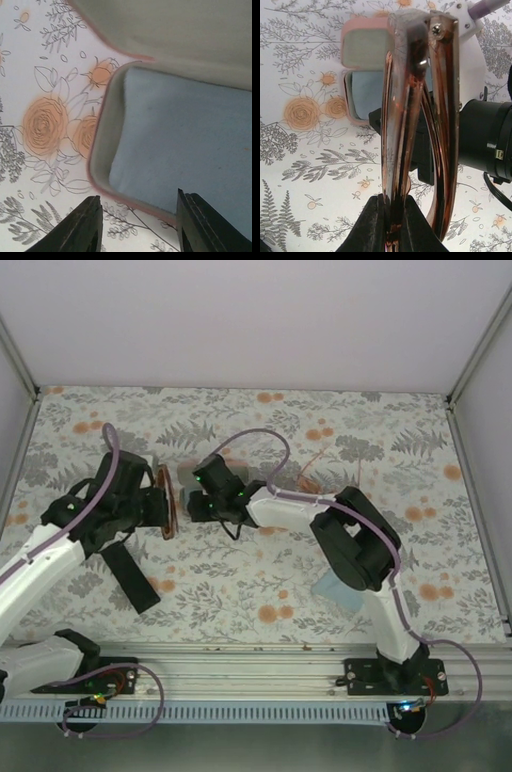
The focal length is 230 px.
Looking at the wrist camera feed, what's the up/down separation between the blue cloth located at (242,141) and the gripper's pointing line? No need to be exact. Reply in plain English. On the wrist cam picture, the blue cloth located at (242,141) is away from where the fingers aim, vertically, by 2 centimeters up.
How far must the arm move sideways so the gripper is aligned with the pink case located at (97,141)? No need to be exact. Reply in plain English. For the fingers to line up with the pink case located at (97,141), the hand should shift 3 centimeters left.
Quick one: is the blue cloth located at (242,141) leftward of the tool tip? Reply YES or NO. NO.
